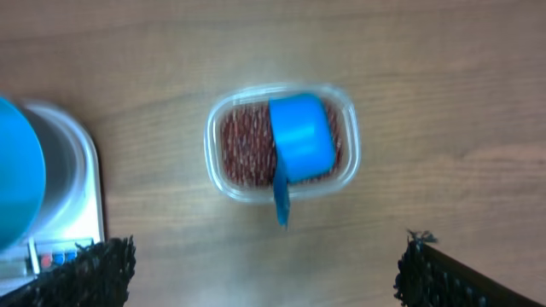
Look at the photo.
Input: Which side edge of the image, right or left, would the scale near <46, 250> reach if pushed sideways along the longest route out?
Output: right
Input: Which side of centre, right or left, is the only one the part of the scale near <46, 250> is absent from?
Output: right
